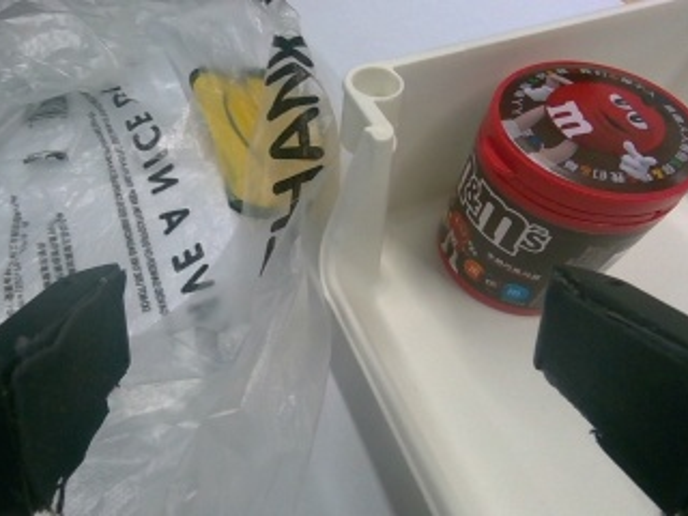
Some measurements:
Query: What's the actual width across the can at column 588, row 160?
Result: Somewhere near 61 millimetres.
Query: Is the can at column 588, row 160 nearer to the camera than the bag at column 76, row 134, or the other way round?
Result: The can, I think.
